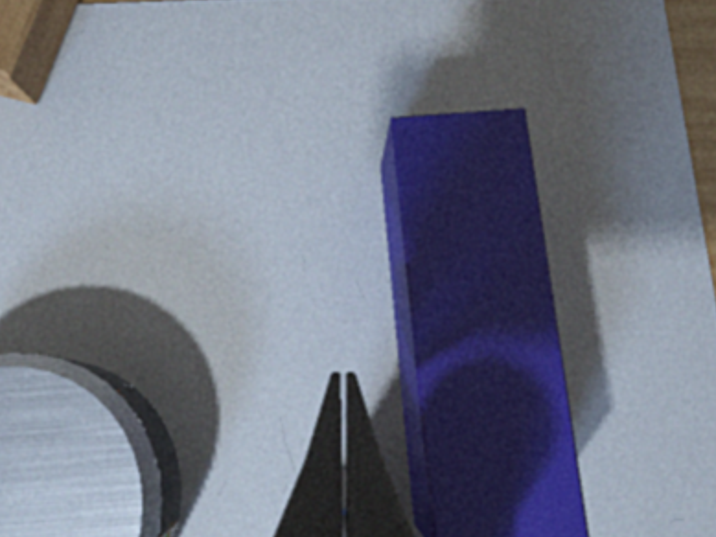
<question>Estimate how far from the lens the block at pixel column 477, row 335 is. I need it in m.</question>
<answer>0.183</answer>
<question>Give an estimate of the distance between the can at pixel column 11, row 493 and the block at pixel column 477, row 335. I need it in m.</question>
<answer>0.131</answer>
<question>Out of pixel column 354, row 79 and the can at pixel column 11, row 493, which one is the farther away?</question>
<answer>pixel column 354, row 79</answer>
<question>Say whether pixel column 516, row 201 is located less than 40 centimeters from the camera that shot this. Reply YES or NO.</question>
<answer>YES</answer>
